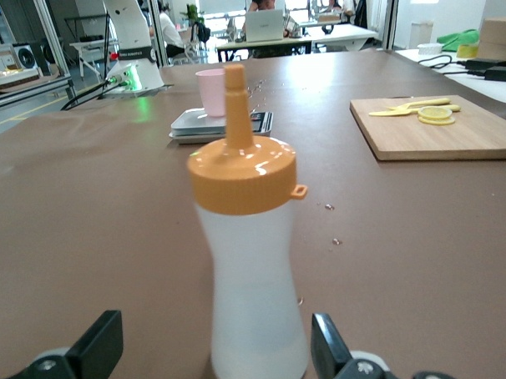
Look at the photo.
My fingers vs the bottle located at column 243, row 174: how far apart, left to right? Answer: right by 12mm
